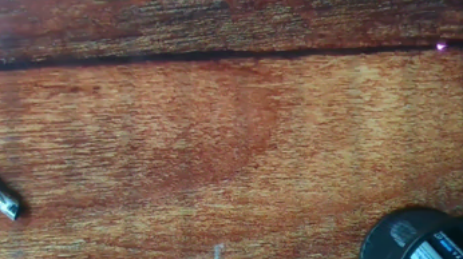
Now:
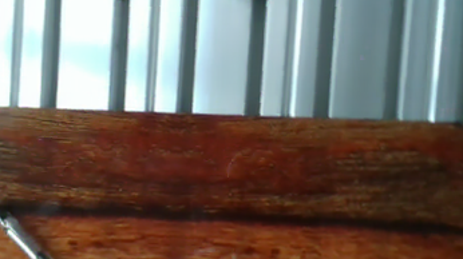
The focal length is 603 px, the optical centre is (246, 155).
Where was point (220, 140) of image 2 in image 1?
[40, 0]
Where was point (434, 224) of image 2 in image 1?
[223, 52]
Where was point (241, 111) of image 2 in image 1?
out of view
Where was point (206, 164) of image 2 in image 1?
[31, 21]
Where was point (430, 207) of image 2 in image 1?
[218, 38]
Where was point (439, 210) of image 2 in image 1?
[226, 39]
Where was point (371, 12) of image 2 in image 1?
out of view
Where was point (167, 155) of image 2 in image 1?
out of view
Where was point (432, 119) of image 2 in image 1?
out of view
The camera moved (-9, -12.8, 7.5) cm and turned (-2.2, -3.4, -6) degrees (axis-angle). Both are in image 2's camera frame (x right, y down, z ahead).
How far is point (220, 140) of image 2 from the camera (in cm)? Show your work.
In image 1: (40, 0)
Lens distortion: small
Corrected for the turn = (40, 0) rotated by (2.2, 3.4, 6) degrees = (95, -41)
Disparity in y = -41 - 140 = -181 px
Pixels from centre = -41 - 155 = -196 px
Depth = (focal length × move down - pixels from centre × move ahead) / disparity = (603 × (-12.8) - (-196) × 7.5) / (-181) = (-7718.4 - (-1470)) / (-181) = -6248.4 / (-181) = 34.5 cm
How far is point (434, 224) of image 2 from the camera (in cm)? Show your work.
In image 1: (223, 52)
Lens distortion: small
Corrected for the turn = (223, 52) rotated by (2.2, 3.4, 6) degrees = (271, 28)
Disparity in y = 28 - 224 = -196 px
Pixels from centre = 28 - 155 = -127 px
Depth = (focal length × move down - pixels from centre × move ahead) / disparity = (603 × (-12.8) - (-127) × 7.5) / (-196) = (-7718.4 - (-952.5)) / (-196) = -6765.9 / (-196) = 34.5 cm
